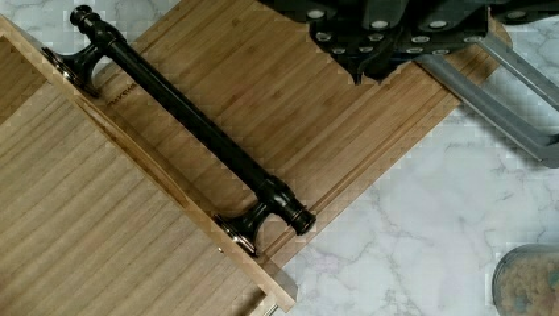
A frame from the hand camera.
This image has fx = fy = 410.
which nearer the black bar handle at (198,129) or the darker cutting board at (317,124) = black bar handle
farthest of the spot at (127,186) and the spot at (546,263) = spot at (127,186)
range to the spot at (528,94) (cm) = 44.5
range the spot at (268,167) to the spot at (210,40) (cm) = 16.1
